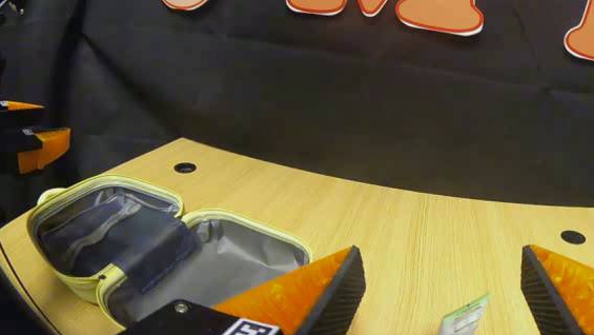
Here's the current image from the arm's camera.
Please report the distance between the lens and the wooden desk seen at 415,229. [centimeters] A rough figure will do. Just the number. -> 58
in the picture how much farther away the spot at pixel 328,248 is than the pale tube seen at 457,331
[centimeters] A rough figure will do. Just the number. -> 28
I want to know how far the wooden desk seen at 415,229 is from the pale tube seen at 457,331. [centimeters] A rough figure will do. Just the number. -> 33
Can you see whether the spot at pixel 202,131 or the spot at pixel 503,220 is farther from the camera? -> spot at pixel 202,131
Which sits in front relative to the camera, the spot at pixel 385,201 or the spot at pixel 360,320? -> spot at pixel 360,320
